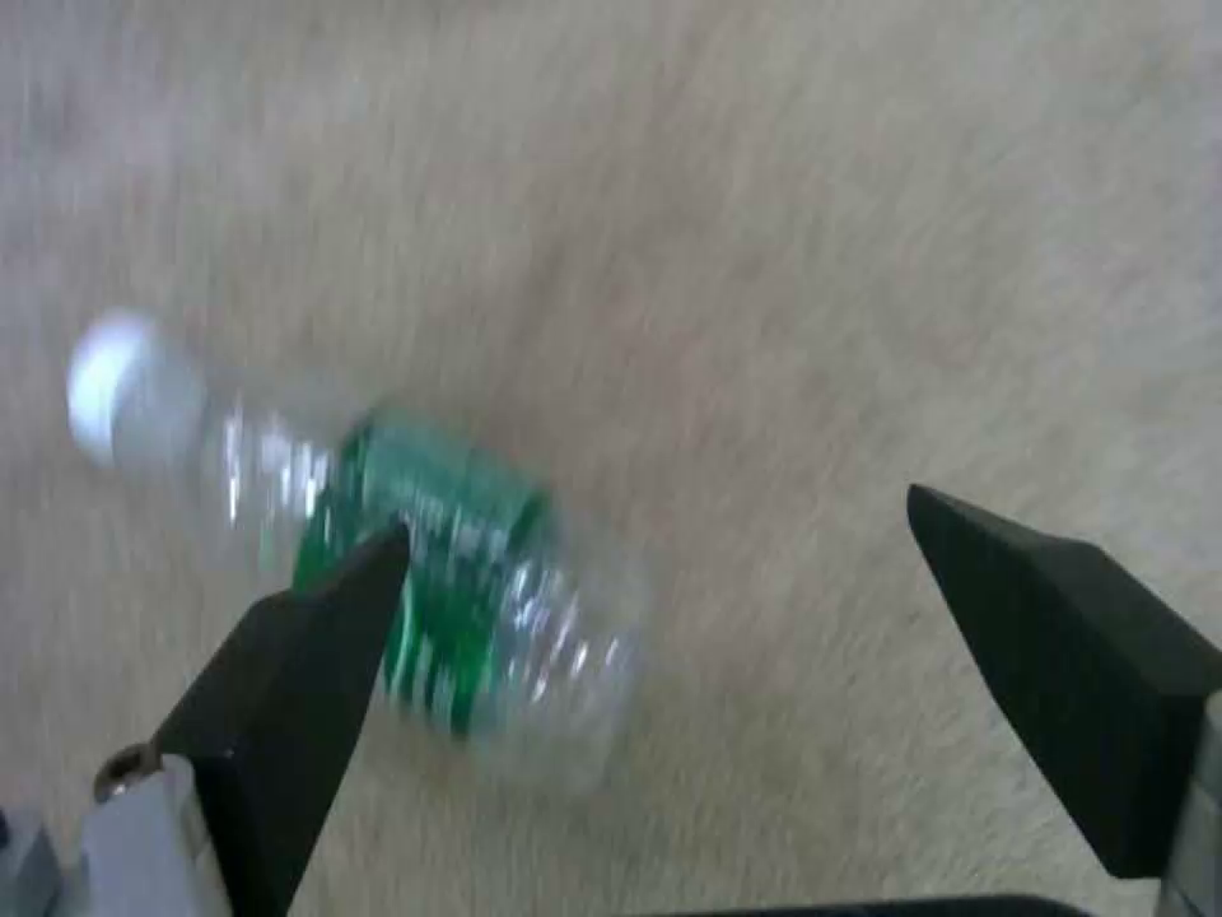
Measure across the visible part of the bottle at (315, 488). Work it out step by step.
True span ≈ 21.3 cm
Opposite edges: (88, 332), (627, 703)
Span in the image = √((627 - 88)² + (703 - 332)²) = 654 px
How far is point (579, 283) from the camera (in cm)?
24.2
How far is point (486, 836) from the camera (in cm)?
20.1
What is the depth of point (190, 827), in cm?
6.8
